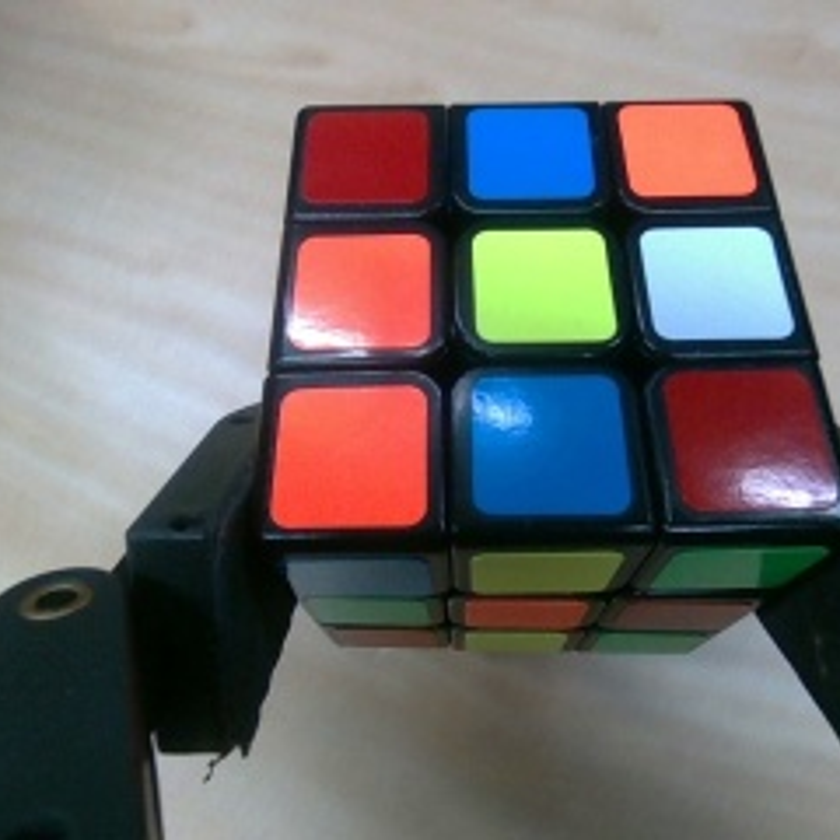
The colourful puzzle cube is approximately 50 millimeters in width.
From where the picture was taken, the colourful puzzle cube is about 70 millimeters away.
